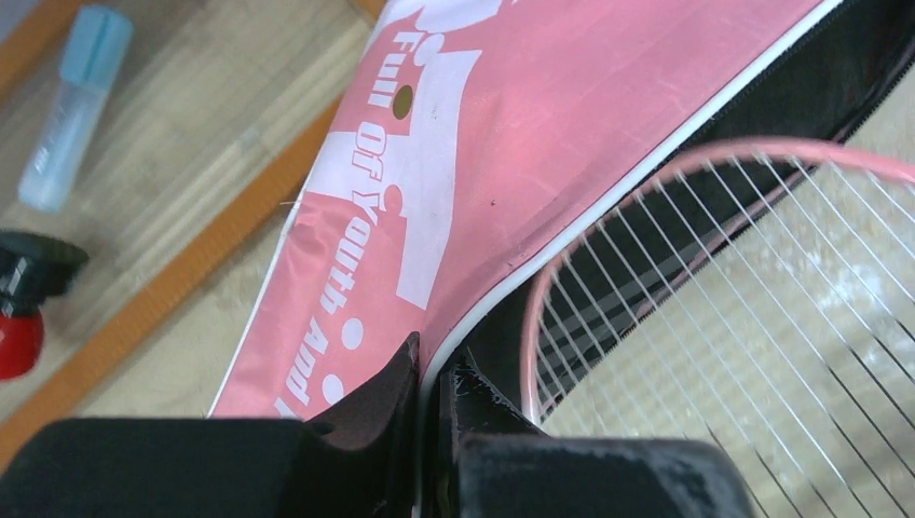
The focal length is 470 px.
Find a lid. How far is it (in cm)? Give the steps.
Location: (42, 261)
Edges: (32, 304), (45, 236)
Span in the image = √((45 - 32)² + (304 - 236)²) = 69 px
Actual span ≈ 3.7 cm
Distance from the camera = focal length × actual span / span in the image = 470 × 3.7 / 69 = 25.2 cm
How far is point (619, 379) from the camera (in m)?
0.246
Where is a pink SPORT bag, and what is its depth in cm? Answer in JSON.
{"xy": [522, 101], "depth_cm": 13.1}
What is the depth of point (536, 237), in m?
0.105
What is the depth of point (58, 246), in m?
0.254
